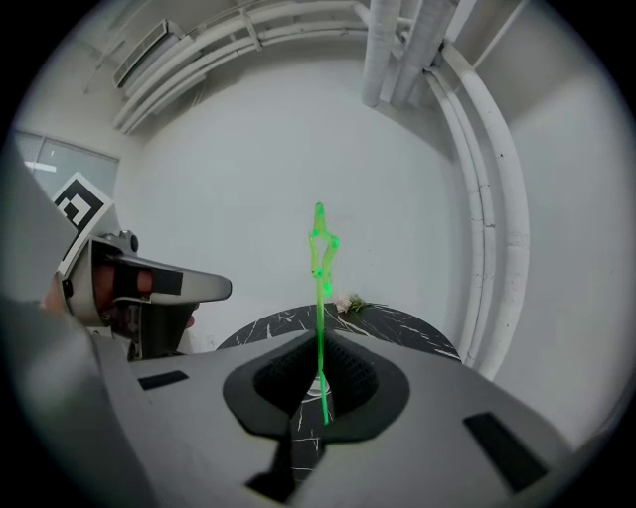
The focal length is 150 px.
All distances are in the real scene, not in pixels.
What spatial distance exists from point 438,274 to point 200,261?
170.9cm

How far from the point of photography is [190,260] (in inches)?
39.36

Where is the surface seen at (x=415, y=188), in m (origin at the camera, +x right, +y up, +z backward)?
(0.604, 0.422, -0.809)

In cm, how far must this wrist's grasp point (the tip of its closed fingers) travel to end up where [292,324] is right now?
63.4

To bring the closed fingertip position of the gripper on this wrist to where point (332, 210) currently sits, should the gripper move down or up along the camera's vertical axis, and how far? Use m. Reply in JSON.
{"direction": "up", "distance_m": 0.314}

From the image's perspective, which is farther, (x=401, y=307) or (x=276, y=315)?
(x=401, y=307)

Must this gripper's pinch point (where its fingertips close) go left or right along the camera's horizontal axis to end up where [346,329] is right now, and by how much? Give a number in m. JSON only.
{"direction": "right", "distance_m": 0.117}

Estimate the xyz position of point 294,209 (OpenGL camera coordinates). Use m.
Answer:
(-0.154, 0.275, -0.889)

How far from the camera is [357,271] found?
2.877ft

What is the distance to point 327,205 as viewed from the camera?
868mm

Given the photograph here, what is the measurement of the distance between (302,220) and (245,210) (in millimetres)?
398

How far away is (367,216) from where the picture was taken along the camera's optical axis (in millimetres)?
851

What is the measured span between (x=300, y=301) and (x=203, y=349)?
1155 mm

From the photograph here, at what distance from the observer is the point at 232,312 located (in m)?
0.985

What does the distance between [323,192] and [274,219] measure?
0.342m

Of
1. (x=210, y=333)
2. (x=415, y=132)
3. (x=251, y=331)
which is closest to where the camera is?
(x=251, y=331)

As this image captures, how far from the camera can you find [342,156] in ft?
2.751

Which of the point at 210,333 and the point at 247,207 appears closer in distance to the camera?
the point at 247,207

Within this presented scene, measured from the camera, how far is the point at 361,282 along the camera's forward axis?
879 mm

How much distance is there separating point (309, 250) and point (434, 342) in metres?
0.752

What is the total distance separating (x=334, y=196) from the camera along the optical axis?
2.824ft

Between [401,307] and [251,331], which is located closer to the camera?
[251,331]

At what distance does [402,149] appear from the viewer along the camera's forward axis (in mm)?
796

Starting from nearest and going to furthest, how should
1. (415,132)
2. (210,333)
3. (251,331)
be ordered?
(251,331), (415,132), (210,333)

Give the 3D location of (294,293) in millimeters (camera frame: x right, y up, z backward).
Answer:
(-159, -242, -925)

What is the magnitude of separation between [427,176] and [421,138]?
0.300 meters

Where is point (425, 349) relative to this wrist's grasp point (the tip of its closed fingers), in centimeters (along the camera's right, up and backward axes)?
(35.1, -25.6, -27.5)
